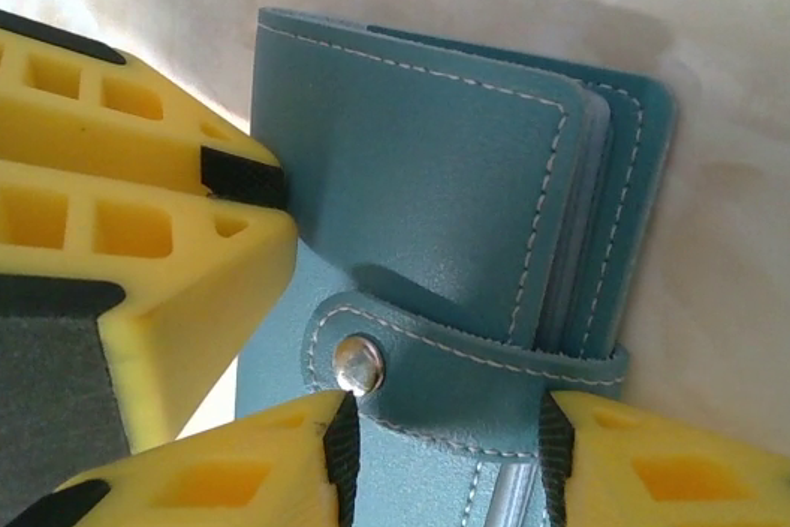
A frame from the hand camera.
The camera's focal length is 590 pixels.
left-right and up-down from the gripper's centerline to the strap at (461,370) - right: 0.2 cm; up: 0.8 cm
